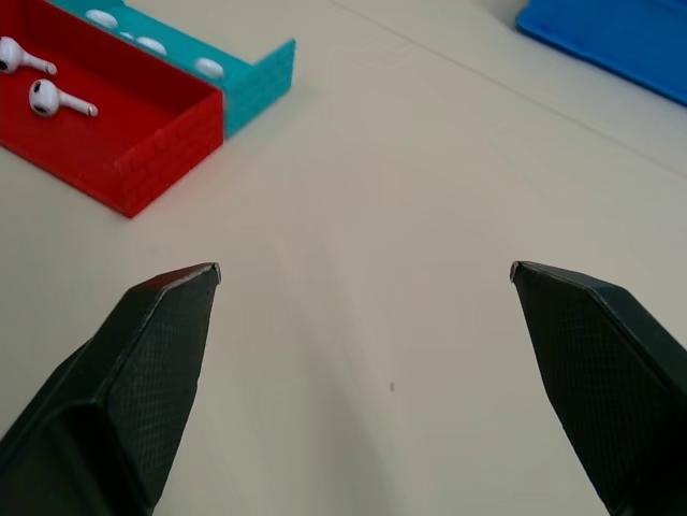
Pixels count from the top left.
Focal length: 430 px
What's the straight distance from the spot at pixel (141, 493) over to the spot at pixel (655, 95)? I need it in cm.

59 cm.

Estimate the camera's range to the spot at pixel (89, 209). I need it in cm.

21 cm.

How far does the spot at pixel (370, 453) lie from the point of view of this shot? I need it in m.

0.16 m.

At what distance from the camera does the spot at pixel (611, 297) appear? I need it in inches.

3 in.

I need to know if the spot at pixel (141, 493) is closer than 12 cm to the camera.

Yes.

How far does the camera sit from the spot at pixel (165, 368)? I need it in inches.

3 in.

